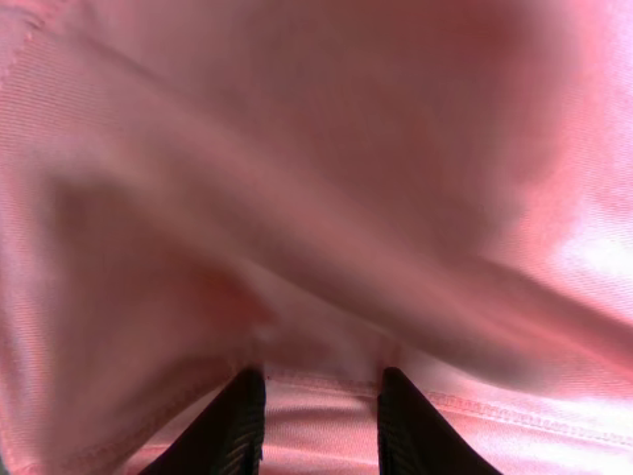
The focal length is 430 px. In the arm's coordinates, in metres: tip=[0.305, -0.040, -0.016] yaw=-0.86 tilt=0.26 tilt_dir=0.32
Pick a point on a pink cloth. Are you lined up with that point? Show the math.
Pink cloth: at (327, 190)
Where the gripper would land: (307, 386)
Error right in the picture ≈ 0.004 m
Error up in the picture ≈ 0.044 m
Picture right, in the arm's axes = (cos(yaw), sin(yaw)) = (cos(-0.86), sin(-0.86)) = (0.652, -0.758)
Picture up, in the arm's axes = (-sin(yaw), cos(yaw)) = (0.758, 0.652)
Move = error right × picture right + error up × picture up = 0.004 × (0.652, -0.758) + 0.044 × (0.758, 0.652) = (0.036, 0.026) m
Goal = tip + move = (0.305, -0.040) + (0.036, 0.026) = (0.341, -0.014) m
Distance to move = √(0.036² + 0.026²) = 0.044 m
Lined up (within 0.02 m)? 0.044 ≥ 0.02, so no
